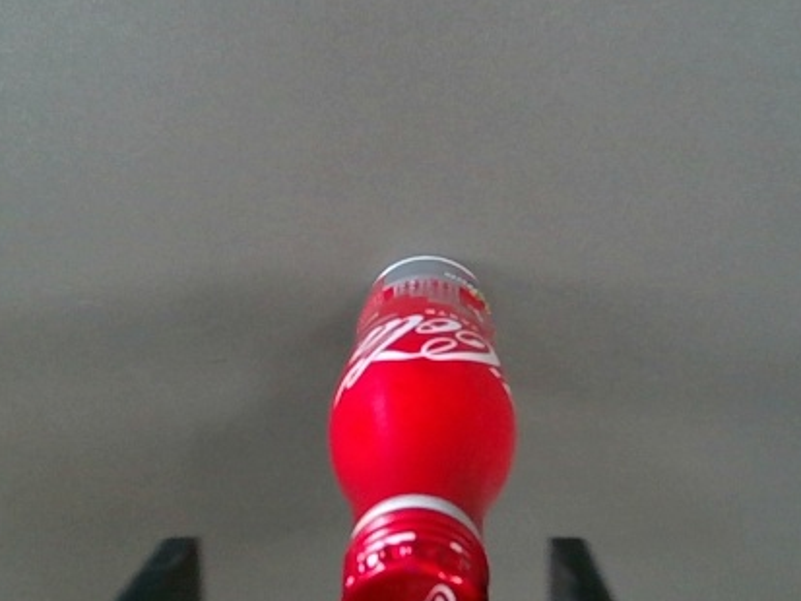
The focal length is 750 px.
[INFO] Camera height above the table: 28.8 cm
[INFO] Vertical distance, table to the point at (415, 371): 12.2 cm
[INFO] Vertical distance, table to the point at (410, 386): 12.6 cm
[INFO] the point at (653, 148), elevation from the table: 0.0 cm
